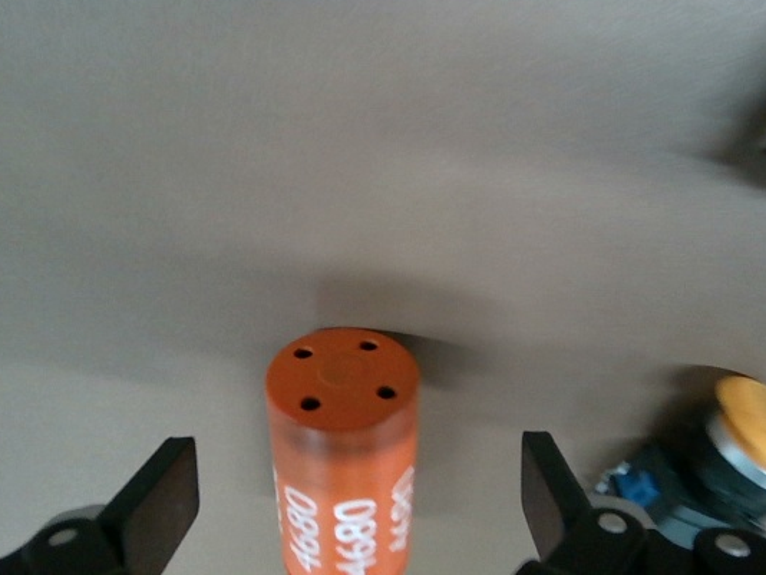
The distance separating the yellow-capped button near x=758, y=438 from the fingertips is 11.8cm.
